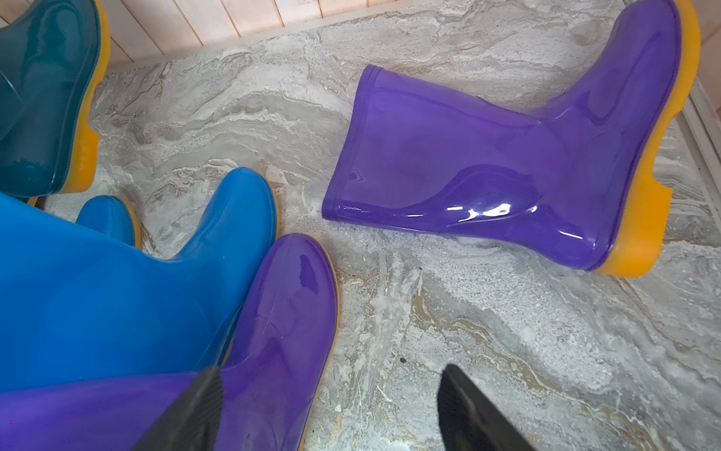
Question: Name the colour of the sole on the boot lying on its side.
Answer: Yellow-orange

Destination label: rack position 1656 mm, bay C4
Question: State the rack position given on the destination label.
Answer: The rack position on the label is 1656 mm.

Question: how far apart the point at (668, 307) and the fallen purple boot at pixel (507, 164)
Answer in a sentence.
Answer: The point at (668, 307) and the fallen purple boot at pixel (507, 164) are 0.173 m apart.

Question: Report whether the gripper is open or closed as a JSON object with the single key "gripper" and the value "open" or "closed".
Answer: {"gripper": "open"}

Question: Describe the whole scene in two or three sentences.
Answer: Several shiny rubber boots in purple, blue and dark teal are on a grey, marble-patterned floor. One purple boot lies on its side at the upper right, while the others are grouped on the left. Two dark, blurry gripper fingertips show at the bottom edge.

